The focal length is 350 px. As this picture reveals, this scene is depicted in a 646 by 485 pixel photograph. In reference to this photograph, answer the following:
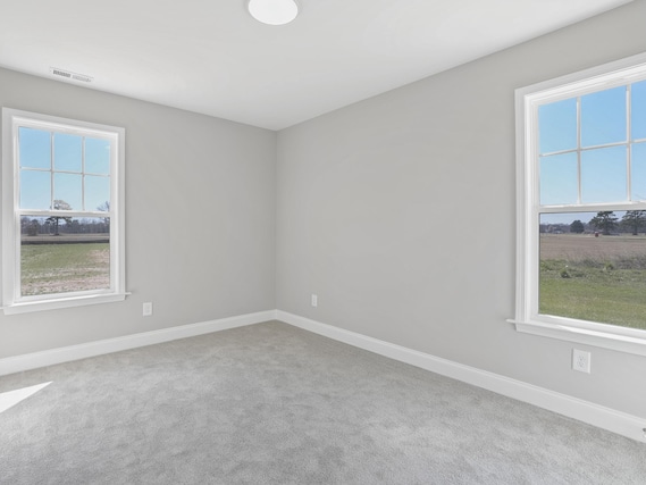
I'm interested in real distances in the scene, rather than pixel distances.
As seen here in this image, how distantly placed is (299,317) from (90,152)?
9.42 feet

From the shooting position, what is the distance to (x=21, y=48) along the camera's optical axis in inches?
97.5

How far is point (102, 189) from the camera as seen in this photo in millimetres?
3365

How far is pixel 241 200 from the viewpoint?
4.35m

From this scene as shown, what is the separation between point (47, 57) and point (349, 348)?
11.8 feet

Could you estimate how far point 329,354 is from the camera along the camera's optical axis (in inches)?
132

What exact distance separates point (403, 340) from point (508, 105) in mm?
2114

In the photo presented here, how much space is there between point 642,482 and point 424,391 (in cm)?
119

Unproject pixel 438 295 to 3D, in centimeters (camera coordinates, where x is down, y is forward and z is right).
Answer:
(46, 299, 99)

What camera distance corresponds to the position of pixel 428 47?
2.55 meters

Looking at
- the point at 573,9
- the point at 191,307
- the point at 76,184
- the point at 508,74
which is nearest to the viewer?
the point at 573,9

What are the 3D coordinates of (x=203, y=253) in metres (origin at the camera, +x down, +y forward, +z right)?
(0.13, 4.03, -1.41)

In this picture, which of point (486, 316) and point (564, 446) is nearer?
point (564, 446)

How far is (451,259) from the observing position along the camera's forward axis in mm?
2907

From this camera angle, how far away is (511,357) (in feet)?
8.37

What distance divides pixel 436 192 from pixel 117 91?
10.3 ft

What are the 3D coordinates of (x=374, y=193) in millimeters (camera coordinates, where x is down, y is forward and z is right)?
(-491, 3497, 509)

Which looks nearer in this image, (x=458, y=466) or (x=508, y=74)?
(x=458, y=466)

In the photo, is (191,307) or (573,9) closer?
(573,9)

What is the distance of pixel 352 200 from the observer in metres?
3.72

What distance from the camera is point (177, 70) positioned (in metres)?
2.88

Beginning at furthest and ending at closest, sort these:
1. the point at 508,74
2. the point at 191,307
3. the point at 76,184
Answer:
the point at 191,307, the point at 76,184, the point at 508,74

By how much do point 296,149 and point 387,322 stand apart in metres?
2.40
